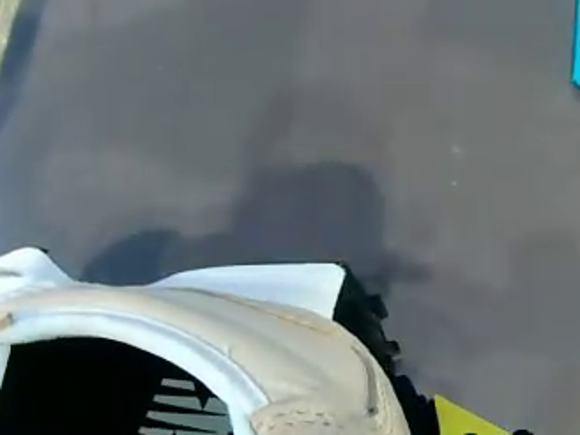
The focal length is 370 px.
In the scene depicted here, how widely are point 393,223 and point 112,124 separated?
0.898ft

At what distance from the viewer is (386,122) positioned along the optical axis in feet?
0.919

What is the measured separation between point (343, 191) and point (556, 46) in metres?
0.233

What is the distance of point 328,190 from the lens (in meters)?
0.294

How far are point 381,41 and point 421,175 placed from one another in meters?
0.117

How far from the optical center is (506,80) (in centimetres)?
25.8

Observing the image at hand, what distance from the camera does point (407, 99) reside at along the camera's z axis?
0.902ft

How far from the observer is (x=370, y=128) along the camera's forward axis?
0.283 meters

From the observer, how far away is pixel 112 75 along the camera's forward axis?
1.029 ft

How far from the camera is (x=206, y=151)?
30.7cm

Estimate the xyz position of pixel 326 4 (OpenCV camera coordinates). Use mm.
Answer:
(17, -178, 276)

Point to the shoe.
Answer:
[168, 430]

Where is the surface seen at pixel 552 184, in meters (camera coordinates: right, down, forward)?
(0.221, -0.035, 0.261)

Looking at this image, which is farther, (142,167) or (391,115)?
(142,167)

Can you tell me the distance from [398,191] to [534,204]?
12.1 centimetres

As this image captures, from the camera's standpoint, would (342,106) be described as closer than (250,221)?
Yes

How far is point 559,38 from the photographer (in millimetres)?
243
